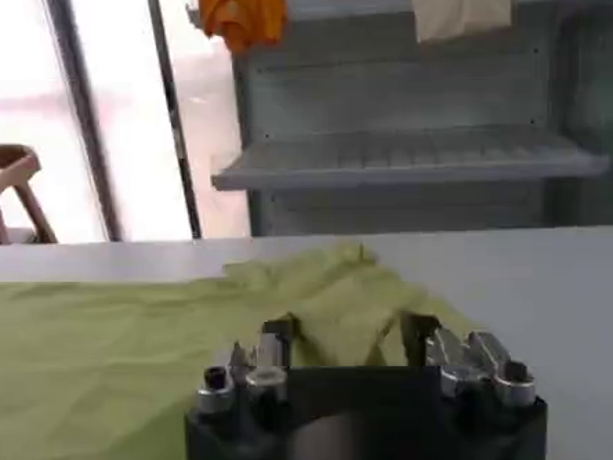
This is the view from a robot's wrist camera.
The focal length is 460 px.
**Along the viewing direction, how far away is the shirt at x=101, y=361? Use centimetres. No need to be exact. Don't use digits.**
thirty-five centimetres

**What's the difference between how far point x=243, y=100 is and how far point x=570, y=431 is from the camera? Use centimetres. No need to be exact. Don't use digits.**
one hundred seventeen centimetres

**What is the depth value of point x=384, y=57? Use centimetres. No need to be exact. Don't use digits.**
one hundred twenty-nine centimetres

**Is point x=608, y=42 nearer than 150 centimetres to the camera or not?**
yes

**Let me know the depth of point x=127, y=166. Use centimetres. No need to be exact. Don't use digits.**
one hundred eighty-three centimetres

